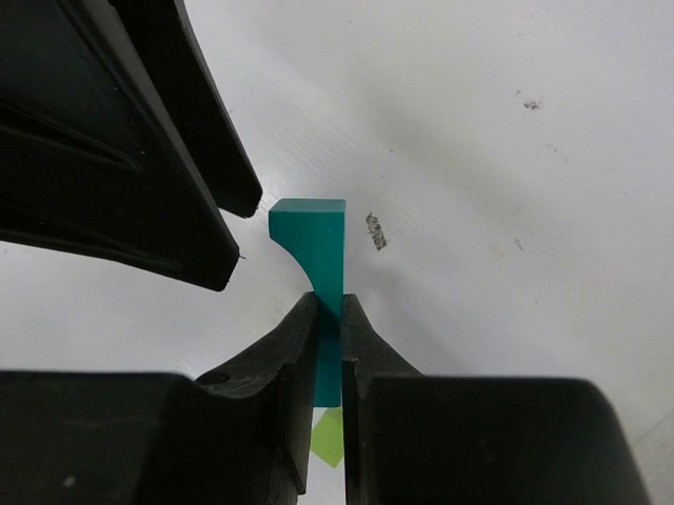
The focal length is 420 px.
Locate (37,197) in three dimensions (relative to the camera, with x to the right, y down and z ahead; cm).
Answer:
(-6.9, -1.2, 9.1)

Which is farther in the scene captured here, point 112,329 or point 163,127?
point 112,329

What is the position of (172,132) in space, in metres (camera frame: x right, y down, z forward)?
(-0.039, -0.027, 0.093)

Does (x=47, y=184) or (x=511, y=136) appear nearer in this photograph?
(x=47, y=184)

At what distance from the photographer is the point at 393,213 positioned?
13.63 inches

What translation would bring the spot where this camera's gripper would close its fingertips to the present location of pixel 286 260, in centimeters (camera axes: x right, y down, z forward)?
(-4.5, -1.0, 20.4)

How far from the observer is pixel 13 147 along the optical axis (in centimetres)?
8.5

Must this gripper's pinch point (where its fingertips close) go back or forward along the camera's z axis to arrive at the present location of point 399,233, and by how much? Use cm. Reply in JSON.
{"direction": "forward", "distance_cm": 19.4}

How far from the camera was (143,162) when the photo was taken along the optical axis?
0.091m

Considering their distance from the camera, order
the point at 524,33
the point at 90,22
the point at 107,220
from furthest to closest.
the point at 524,33
the point at 107,220
the point at 90,22

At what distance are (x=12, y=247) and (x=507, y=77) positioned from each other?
478 millimetres

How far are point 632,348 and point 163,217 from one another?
1.130ft

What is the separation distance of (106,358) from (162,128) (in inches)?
13.54

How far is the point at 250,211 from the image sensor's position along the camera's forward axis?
0.157 metres

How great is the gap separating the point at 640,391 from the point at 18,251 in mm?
545

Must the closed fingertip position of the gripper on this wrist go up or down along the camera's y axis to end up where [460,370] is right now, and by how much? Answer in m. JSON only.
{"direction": "down", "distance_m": 0.076}

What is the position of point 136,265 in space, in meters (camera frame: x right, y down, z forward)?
(-0.052, 0.004, 0.102)

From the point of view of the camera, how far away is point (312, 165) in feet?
1.183

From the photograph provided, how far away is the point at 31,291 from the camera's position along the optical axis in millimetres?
379

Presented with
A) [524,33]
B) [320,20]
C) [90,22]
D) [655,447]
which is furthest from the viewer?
[320,20]

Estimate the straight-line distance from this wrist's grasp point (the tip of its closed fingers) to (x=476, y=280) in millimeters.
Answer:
212

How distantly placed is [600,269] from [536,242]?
0.052m

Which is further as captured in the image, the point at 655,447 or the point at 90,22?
the point at 655,447

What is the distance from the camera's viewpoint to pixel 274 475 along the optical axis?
6.9cm

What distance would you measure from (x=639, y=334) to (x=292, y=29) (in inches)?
15.29

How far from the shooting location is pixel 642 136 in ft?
1.076

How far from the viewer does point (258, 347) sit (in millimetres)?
94
